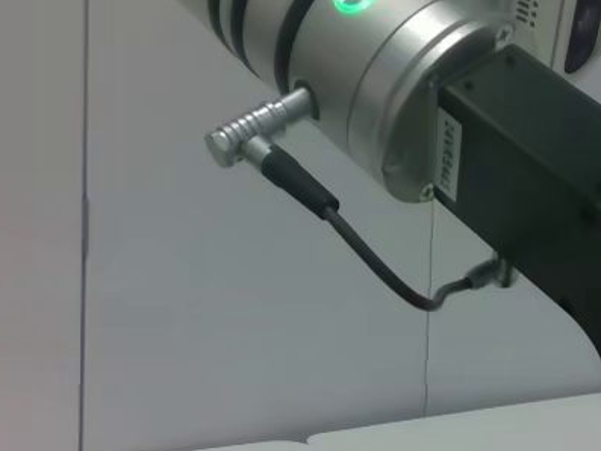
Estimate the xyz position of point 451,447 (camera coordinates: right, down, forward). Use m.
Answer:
(0.145, 0.213, 0.865)

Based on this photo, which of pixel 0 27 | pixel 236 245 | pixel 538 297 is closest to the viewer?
pixel 0 27

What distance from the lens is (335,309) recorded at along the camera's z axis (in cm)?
94.4

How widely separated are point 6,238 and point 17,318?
0.219 feet

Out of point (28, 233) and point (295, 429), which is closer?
point (28, 233)

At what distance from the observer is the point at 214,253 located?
0.870 m

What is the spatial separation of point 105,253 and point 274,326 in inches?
7.27

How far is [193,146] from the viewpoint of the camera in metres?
0.858

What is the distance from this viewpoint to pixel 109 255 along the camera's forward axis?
0.819m

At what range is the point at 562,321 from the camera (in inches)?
43.76

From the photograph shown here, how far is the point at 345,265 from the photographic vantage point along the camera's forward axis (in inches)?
37.38

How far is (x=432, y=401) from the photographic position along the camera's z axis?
1.015 meters

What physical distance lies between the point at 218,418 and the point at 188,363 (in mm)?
63

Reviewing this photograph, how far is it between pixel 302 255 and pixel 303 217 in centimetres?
3.8

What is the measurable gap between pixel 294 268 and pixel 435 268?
182 millimetres

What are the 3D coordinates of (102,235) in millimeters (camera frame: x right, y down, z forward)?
(-171, 9, 816)

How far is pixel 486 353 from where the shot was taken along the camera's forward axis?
3.464ft

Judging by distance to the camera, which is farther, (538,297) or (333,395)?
(538,297)

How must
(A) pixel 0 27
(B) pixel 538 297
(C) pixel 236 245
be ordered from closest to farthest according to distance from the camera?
(A) pixel 0 27, (C) pixel 236 245, (B) pixel 538 297

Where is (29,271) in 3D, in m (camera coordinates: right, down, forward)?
(-0.223, 0.039, 0.785)

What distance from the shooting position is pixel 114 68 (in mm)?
818

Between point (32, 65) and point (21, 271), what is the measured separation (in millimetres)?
169

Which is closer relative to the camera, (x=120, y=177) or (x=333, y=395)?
(x=120, y=177)
